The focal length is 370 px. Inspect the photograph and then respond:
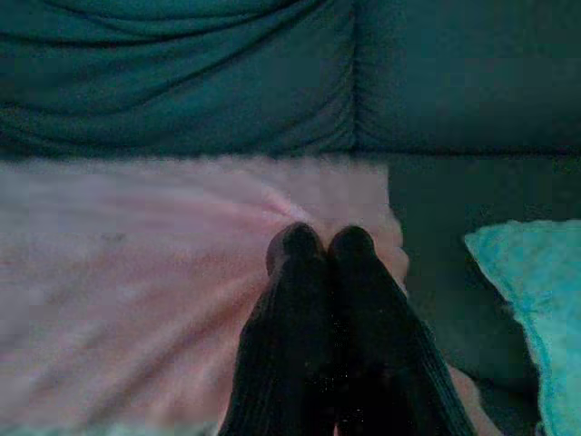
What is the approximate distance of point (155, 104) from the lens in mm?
410

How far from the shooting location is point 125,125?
1.365ft

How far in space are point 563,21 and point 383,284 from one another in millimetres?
491

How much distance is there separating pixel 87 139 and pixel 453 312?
0.425 meters

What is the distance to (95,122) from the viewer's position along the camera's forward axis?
16.26 inches

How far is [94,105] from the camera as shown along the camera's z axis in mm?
405

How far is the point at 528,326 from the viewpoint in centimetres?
28.4

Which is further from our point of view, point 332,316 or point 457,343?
point 457,343

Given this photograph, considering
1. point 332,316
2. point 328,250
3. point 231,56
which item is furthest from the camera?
point 231,56

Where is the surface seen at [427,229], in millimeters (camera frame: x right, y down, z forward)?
(141, 19, 387)

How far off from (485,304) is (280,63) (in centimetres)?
32.4

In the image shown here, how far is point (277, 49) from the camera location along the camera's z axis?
0.412 metres

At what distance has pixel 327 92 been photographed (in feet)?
1.474

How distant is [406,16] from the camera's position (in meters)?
0.422

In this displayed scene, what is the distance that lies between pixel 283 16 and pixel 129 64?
0.173 metres

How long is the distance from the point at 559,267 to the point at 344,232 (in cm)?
27.1

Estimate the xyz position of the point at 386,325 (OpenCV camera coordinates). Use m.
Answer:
(0.016, 0.019, 0.062)

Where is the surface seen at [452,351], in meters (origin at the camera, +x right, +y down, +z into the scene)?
(0.135, 0.117, 0.310)

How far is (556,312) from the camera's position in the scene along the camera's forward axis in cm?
26.9

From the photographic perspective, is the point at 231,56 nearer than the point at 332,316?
No

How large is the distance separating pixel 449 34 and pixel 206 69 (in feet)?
0.907

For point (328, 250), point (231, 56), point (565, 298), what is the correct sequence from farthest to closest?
1. point (231, 56)
2. point (565, 298)
3. point (328, 250)
